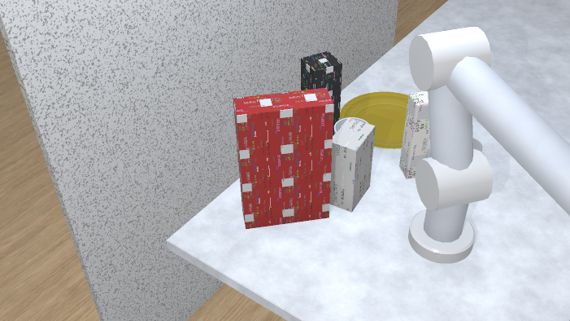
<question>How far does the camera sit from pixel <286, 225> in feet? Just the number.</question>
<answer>4.2</answer>
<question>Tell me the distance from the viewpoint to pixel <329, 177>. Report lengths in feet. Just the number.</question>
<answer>4.0</answer>
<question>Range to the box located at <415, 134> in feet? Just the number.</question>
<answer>4.3</answer>
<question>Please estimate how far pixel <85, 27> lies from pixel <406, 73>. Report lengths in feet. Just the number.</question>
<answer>2.9</answer>
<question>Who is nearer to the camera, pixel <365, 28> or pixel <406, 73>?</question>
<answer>pixel <406, 73></answer>
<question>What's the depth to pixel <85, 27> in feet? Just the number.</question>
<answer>4.4</answer>
